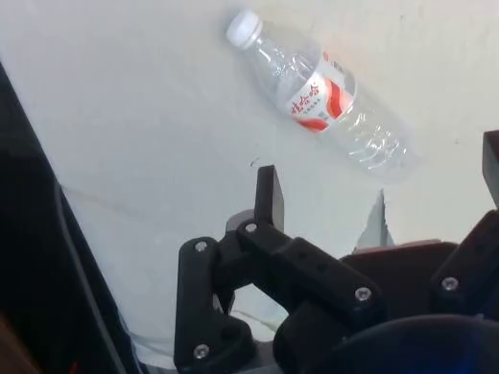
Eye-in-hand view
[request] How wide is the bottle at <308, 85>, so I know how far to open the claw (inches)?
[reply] The real width of the bottle at <308, 85> is roughly 2.6in.
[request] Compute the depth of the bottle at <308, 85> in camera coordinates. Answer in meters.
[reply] In this image, the depth of the bottle at <308, 85> is roughly 0.521m.
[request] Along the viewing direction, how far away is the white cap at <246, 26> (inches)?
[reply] The z-distance from the camera to the white cap at <246, 26> is 21.3in.
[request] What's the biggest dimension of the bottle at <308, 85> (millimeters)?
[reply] The estimated length of the bottle at <308, 85> is 224mm.
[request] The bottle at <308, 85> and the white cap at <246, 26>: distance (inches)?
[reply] The bottle at <308, 85> and the white cap at <246, 26> sit about 3.4in from each other.
